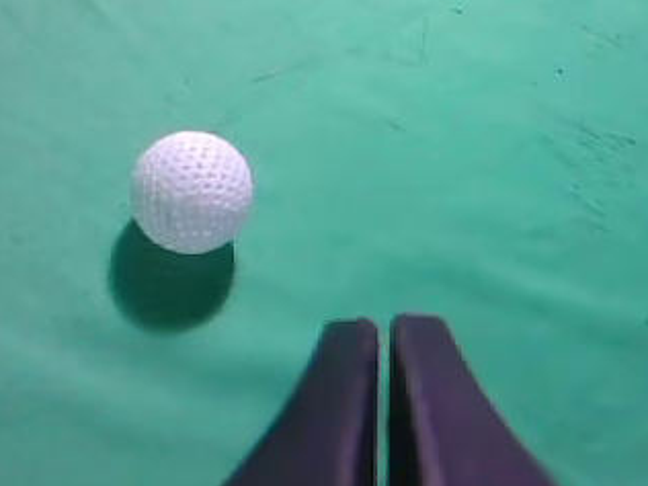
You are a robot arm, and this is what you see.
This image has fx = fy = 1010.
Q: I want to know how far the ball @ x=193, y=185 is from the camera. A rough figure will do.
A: 31cm
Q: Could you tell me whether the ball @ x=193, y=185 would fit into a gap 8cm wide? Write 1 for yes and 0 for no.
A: 1
